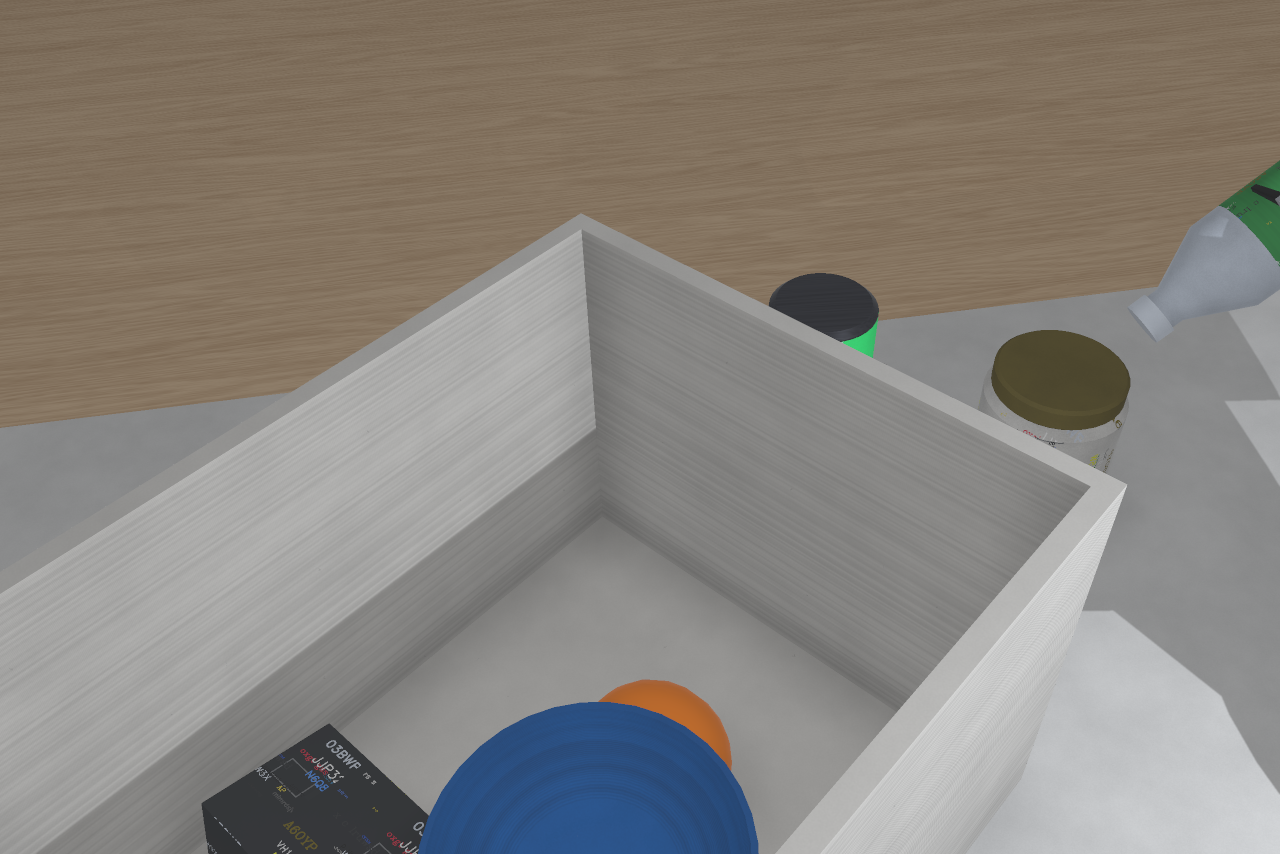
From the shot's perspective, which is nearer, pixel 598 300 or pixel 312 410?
pixel 312 410

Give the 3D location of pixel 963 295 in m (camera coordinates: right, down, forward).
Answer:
(0.626, -0.254, 2.326)

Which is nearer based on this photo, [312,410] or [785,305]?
[312,410]

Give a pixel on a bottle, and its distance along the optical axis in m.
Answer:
[1219,262], 0.752 m

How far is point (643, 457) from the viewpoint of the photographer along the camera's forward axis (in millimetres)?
691

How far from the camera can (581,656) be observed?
685 mm

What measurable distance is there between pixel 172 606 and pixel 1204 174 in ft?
8.569

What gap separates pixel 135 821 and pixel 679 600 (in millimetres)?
310

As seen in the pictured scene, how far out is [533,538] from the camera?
713 mm

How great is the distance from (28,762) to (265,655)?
11.3 centimetres

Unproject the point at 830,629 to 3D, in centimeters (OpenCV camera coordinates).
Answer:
(10.4, 11.0, 65.3)

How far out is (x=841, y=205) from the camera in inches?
100.99

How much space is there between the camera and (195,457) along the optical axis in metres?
0.499

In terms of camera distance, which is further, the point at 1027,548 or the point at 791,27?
the point at 791,27

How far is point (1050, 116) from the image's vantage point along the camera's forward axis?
9.226 feet

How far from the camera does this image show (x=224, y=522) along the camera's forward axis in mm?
519

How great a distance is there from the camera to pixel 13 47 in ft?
10.597

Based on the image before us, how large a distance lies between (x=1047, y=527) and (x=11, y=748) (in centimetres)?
43.3
